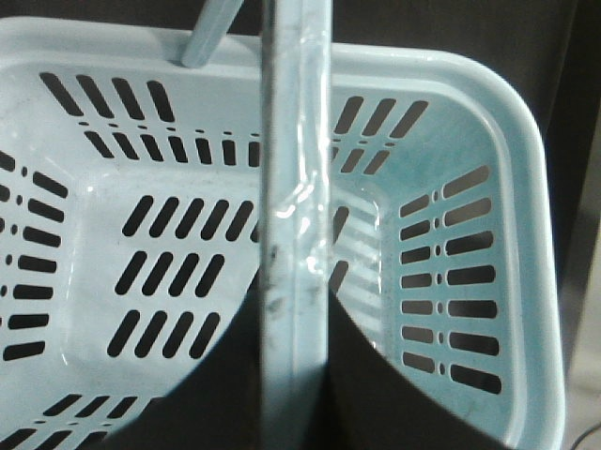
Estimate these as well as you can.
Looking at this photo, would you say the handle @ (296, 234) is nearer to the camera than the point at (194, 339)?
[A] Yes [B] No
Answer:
A
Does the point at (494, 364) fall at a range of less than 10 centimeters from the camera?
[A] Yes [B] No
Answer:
B
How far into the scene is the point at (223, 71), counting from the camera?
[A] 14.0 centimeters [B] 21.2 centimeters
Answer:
B
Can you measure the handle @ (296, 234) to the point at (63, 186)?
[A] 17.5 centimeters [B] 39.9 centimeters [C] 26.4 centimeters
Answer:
C
